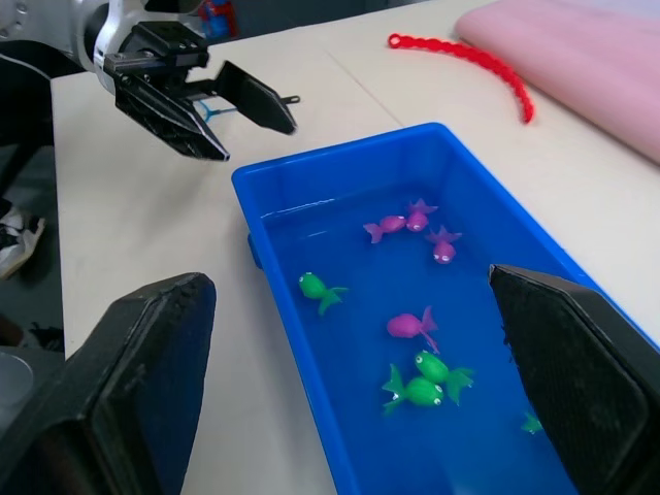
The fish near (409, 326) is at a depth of 0.282 metres.
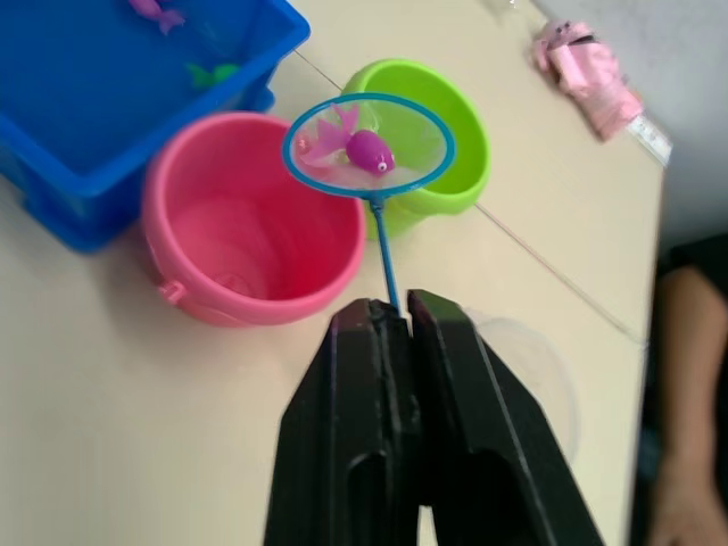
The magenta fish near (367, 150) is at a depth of 0.203 metres.
